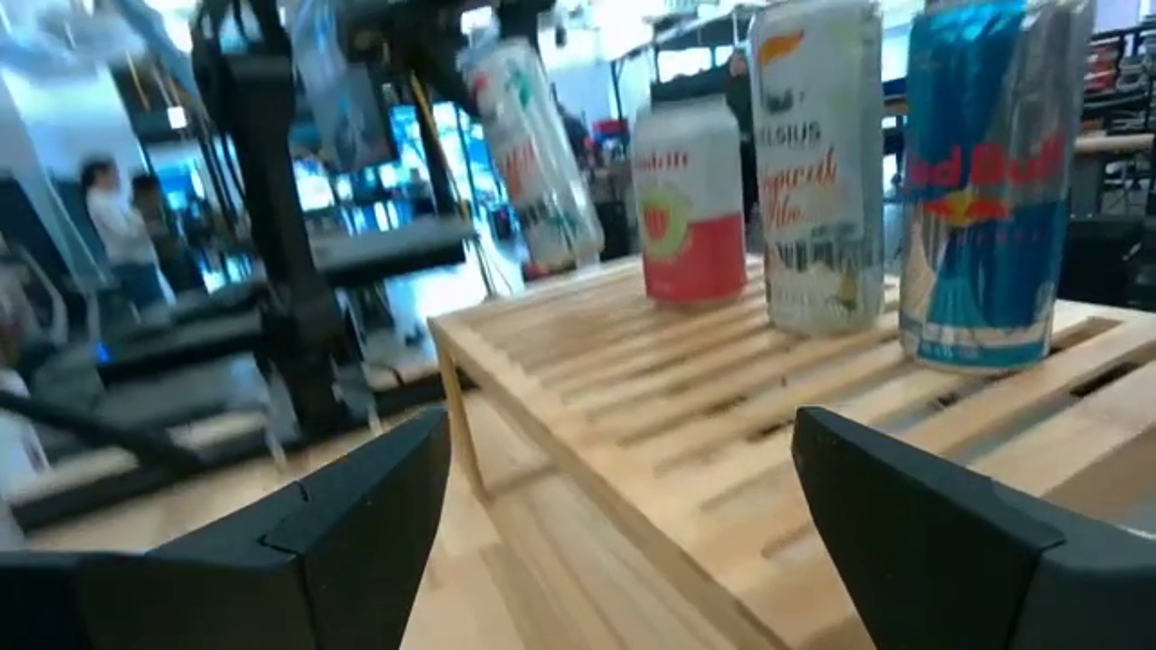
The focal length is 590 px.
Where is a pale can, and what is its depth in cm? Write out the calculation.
Position in the image: (508, 82)
Opposite edges: (493, 43), (572, 263)
Size in pixels = √((572 − 493)² + (263 − 43)²) = 234 px
Actual size ≈ 16.4 cm
Depth = focal length × actual size / size in pixels = 590 × 16.4 / 234 = 41.4 cm
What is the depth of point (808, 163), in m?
0.26
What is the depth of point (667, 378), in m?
0.28
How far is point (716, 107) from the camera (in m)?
0.34
